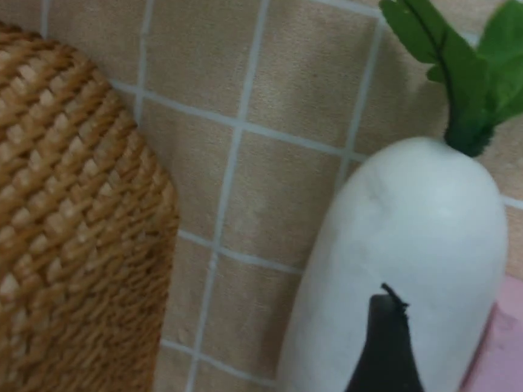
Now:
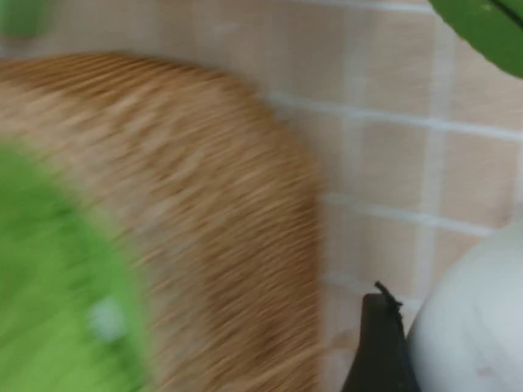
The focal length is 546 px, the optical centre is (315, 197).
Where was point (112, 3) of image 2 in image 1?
out of view
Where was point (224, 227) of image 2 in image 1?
[29, 295]
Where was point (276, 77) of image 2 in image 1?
[134, 62]
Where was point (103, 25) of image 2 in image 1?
out of view
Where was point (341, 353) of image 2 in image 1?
out of view
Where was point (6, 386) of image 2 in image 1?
out of view
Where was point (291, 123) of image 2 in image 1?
[150, 128]
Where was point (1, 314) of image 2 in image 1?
out of view
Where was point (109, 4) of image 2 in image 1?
out of view
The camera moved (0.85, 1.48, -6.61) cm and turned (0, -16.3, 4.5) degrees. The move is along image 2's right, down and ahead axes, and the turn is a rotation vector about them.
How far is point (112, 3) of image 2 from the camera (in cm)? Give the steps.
Same point in image 1: out of view, so can't triangulate
Estimated depth ≈ 29.8 cm
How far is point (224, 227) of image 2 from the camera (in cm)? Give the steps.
Same point in image 1: (29, 295)
Lens distortion: small
With the camera's turn undone = (29, 295) rotated by (0, 16.3, -4.5) degrees = (213, 300)
Parallax in y = 300 − 227 = 73 px
Pixels from centre = 300 − 197 = 103 px
Depth = (focal length × move down − pixels from centre × move ahead) / parallax = (546 × 1.48 − 103 × (-6.61)) / 73 = (808.08 − (-680.83)) / 73 = 1488.91 / 73 = 20.4 cm
